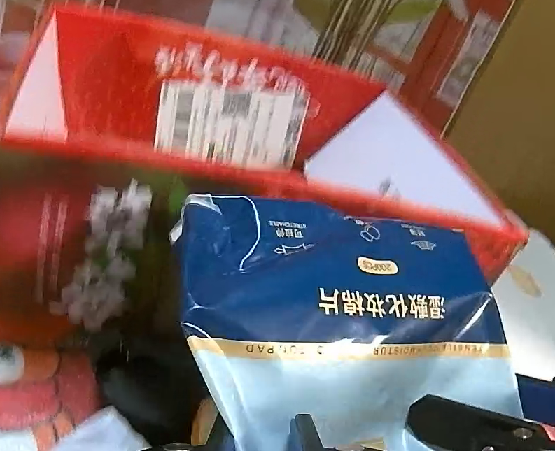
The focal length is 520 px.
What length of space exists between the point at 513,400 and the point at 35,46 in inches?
12.52

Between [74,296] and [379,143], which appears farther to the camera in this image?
[379,143]

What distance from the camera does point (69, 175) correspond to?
0.206 m

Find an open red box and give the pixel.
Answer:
(201,144)

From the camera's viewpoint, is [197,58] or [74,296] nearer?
[74,296]

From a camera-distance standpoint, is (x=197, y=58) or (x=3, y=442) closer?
(x=3, y=442)

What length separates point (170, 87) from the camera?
423 mm

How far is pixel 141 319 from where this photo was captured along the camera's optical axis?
26.8cm

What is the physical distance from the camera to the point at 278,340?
0.164 m

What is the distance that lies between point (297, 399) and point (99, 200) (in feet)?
0.403

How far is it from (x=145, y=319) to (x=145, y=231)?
0.059 metres

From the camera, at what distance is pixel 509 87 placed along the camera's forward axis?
0.722m

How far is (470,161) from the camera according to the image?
31.21 inches

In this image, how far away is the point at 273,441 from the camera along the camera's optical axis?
14.7 cm

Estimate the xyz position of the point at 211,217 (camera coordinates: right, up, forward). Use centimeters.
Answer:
(-2.4, 0.3, 18.9)

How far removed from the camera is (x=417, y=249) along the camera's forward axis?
0.694ft

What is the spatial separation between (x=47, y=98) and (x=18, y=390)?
0.634 ft

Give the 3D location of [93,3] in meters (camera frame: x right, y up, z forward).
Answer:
(-0.211, 0.269, 0.549)
